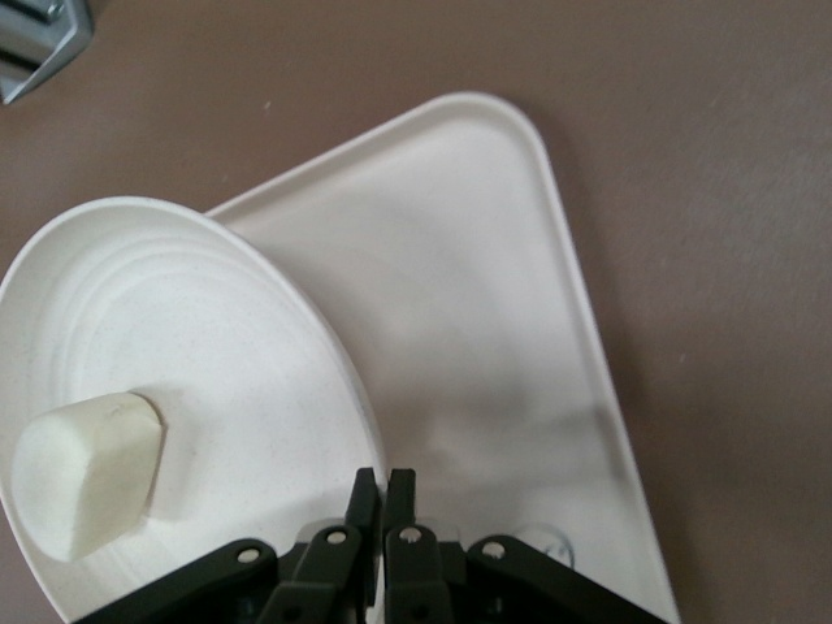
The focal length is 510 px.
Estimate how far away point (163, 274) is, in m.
0.194
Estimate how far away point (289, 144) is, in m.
0.226
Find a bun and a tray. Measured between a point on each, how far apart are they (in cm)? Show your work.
Bun: pixel (85, 475), depth ≈ 19.0 cm
Tray: pixel (481, 326), depth ≈ 18.5 cm
Difference in the image plane ≈ 16.1 cm
Depth difference = 19.0 - 18.5 = 0.5 cm
Total distance = √(difference in the image plane² + depth difference²) = √(16.1² + 0.5²) = 16.1 cm
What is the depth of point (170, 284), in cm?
19.5
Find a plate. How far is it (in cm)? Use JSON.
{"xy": [195, 338], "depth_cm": 19.9}
